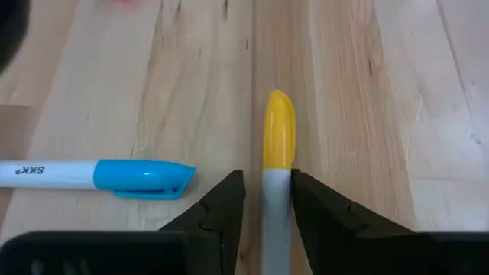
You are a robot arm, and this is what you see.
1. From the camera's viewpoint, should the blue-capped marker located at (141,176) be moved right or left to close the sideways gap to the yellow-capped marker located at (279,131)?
right
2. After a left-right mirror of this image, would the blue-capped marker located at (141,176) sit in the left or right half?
right
